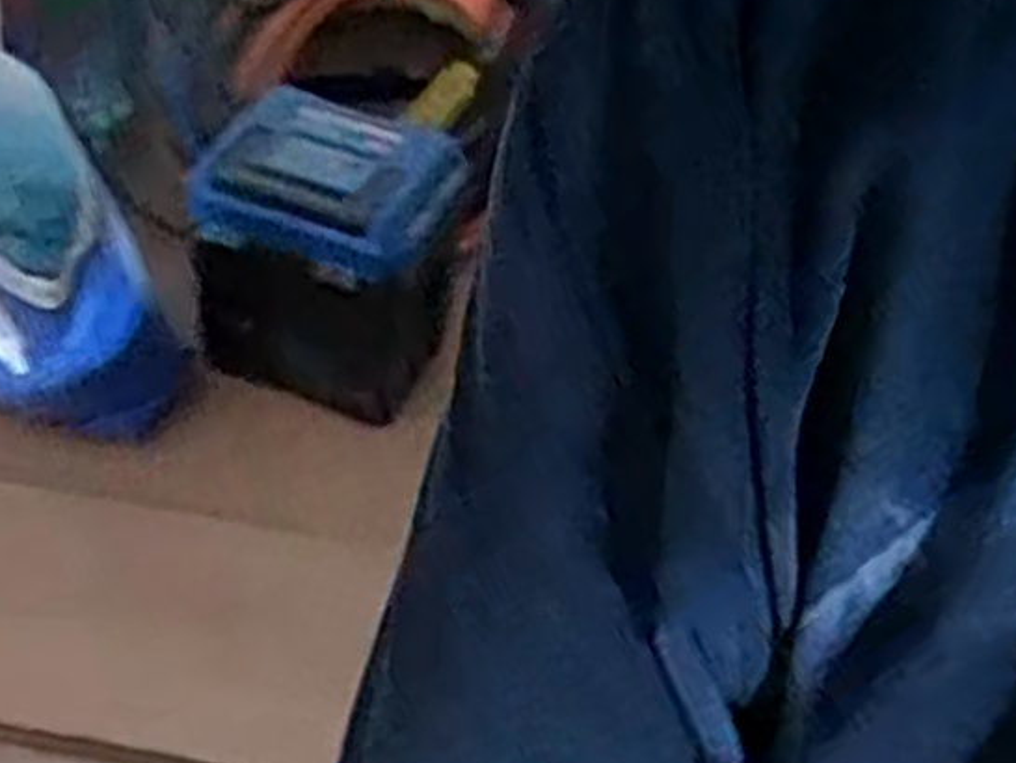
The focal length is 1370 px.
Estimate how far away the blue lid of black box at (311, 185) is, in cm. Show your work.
Endpoints: (202, 154), (443, 231)
Actual size ≈ 19.8 cm
Size in the image = √((443 - 202)² + (231 - 154)²) = 253 px
Distance = focal length · actual size / size in the image = 1370 · 19.8 / 253 = 107.2 cm
